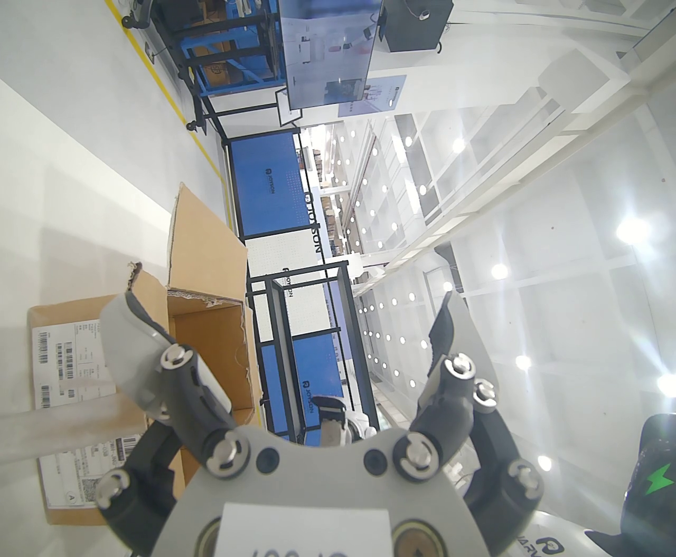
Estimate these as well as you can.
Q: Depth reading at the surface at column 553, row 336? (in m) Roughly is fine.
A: 4.0 metres
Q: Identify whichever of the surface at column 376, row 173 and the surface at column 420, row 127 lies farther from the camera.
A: the surface at column 376, row 173
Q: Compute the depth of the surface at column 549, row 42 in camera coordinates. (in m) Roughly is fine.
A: 3.0 metres
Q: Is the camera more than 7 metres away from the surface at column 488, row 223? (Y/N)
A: N
